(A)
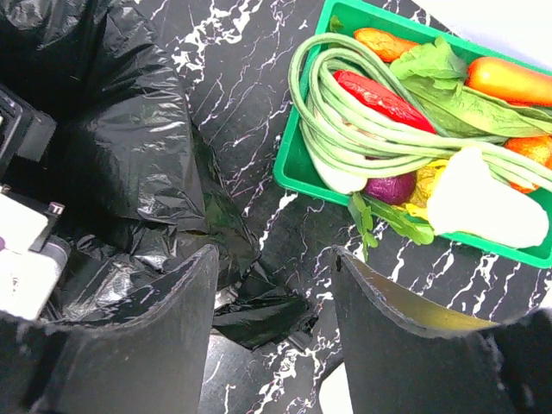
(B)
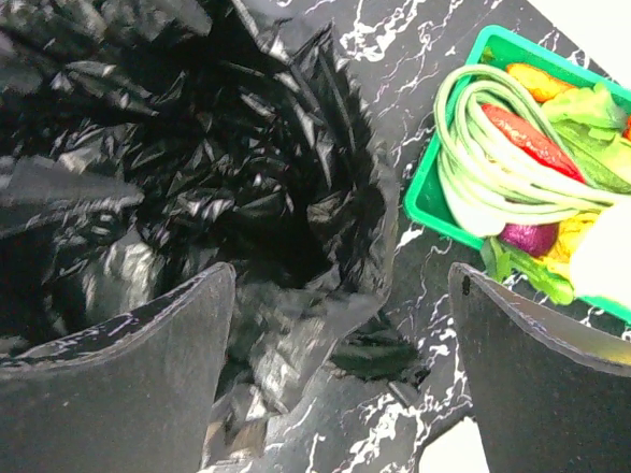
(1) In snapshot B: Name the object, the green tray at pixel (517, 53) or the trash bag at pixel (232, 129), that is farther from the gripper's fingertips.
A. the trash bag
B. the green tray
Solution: B. the green tray
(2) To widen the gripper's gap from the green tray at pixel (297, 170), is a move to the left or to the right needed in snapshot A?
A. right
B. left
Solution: B. left
